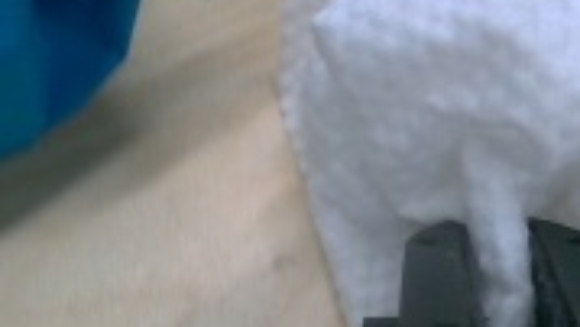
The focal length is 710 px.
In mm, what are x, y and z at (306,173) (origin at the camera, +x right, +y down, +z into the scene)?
(3, 2, 117)

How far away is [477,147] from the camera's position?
83 mm

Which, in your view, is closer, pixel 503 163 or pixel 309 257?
pixel 503 163

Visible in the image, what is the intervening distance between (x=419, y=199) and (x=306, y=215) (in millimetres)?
32

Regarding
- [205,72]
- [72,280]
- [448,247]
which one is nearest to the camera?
[448,247]

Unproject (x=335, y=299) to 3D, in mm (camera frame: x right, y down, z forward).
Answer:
(7, 21, 109)

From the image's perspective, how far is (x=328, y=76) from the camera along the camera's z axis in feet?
0.31

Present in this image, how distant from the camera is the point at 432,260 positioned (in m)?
0.08

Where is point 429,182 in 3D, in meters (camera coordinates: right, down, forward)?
(0.018, 0.002, 0.087)

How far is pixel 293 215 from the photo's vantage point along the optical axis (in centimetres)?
11.7

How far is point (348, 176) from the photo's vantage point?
98mm

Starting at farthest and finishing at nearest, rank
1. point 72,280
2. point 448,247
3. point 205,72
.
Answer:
point 205,72, point 72,280, point 448,247

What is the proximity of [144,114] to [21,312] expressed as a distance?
3.7 cm

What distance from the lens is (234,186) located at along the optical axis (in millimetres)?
118

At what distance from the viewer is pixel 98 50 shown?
0.11m

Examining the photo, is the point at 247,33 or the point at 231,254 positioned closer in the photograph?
the point at 231,254

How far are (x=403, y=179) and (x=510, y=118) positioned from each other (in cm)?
1.6

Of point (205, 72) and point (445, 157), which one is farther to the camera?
point (205, 72)

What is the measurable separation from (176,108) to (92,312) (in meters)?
0.04

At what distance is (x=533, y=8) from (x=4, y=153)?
0.248 feet

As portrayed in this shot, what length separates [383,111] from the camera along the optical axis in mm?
87

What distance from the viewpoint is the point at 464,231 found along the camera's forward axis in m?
0.09
